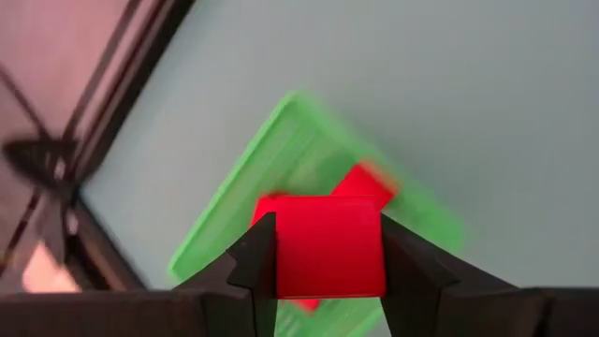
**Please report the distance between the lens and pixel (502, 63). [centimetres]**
about 17.1 cm

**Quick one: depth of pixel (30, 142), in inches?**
about 11.6 in

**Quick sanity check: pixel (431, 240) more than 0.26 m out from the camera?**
no

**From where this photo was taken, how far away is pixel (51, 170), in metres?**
about 0.286 m

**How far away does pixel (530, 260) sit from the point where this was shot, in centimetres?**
about 17.3 cm

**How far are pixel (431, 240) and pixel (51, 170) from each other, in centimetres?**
about 33.7 cm

